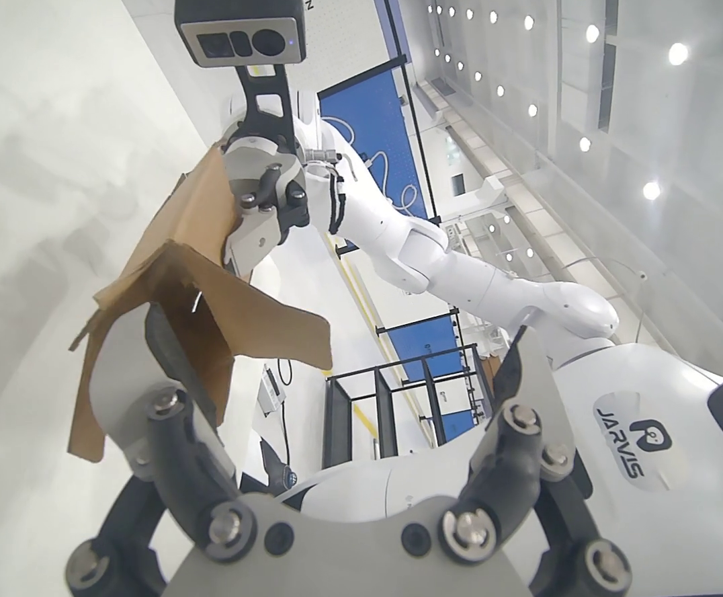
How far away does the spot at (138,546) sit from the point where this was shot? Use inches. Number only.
2.6
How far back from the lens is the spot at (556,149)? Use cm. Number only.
481.7
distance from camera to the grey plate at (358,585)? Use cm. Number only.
5.0
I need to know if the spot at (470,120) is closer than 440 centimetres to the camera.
No
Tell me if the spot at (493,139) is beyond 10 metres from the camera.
No
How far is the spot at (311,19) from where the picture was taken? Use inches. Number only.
89.8
